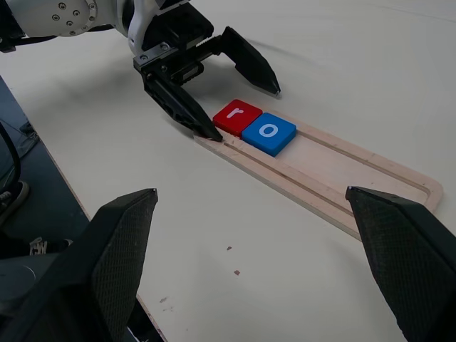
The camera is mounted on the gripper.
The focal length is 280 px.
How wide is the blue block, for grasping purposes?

3.4 centimeters.

